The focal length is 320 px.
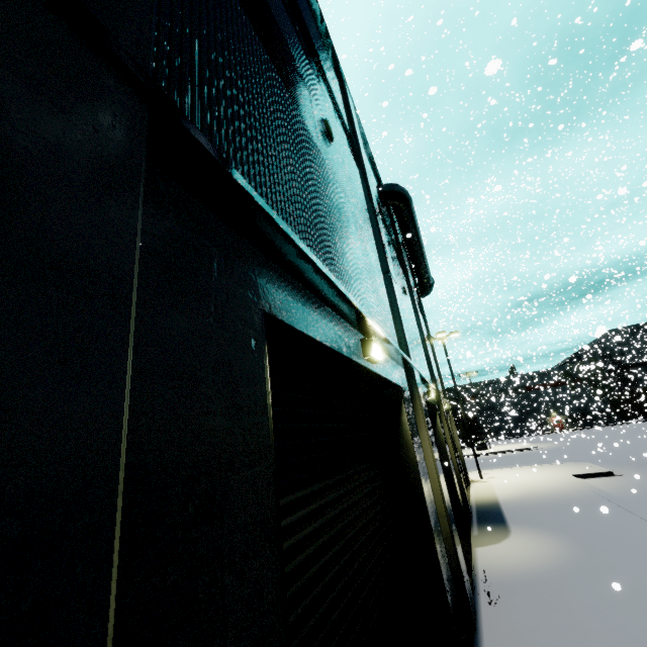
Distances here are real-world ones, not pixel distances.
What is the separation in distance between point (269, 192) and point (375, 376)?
3243mm

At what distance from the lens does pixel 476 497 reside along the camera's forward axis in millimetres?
16031

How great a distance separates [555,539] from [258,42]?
13382mm

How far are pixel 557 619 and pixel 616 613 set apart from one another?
1009 mm

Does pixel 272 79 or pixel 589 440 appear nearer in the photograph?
pixel 272 79

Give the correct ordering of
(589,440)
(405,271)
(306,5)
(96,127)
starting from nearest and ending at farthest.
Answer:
(96,127)
(306,5)
(405,271)
(589,440)

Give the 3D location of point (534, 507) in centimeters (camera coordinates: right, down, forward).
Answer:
(839, 735, 1288)

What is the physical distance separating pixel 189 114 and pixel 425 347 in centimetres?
1471

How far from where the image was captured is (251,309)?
6.57 ft

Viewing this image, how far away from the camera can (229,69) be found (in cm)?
268

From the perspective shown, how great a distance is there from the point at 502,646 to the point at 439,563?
1.64m

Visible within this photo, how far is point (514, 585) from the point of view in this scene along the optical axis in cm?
718

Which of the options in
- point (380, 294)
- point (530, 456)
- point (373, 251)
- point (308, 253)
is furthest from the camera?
point (530, 456)

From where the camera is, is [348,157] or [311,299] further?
[348,157]

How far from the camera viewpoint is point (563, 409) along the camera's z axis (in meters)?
58.7

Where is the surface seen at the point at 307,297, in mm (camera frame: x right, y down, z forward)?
(-144, -236, 2965)

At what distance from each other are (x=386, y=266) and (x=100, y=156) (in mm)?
7849

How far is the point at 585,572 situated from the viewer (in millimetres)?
7293

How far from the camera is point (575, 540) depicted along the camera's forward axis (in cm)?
915

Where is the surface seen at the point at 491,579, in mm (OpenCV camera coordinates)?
(3959, 6028, 7609)

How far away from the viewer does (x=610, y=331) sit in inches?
2315

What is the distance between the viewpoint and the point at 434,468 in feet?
22.2
